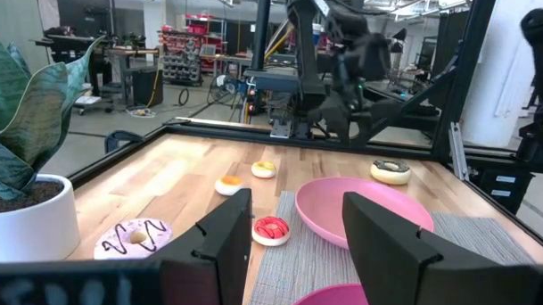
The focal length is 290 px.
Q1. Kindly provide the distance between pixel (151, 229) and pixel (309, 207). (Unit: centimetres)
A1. Estimated: 23.1 centimetres.

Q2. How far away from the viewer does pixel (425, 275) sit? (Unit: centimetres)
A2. Estimated at 5.8 centimetres.

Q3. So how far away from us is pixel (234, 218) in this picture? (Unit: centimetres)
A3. It's about 8.0 centimetres away.

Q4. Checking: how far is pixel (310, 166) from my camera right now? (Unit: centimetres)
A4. I'd say 63.7 centimetres.

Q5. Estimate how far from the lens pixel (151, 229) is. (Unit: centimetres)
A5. 34.3 centimetres from the camera.

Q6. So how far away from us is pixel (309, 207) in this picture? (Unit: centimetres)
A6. About 45.4 centimetres.

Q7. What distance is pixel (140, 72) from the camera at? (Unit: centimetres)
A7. Approximately 392.3 centimetres.

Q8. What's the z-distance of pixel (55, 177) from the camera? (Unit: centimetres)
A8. Estimated at 33.8 centimetres.

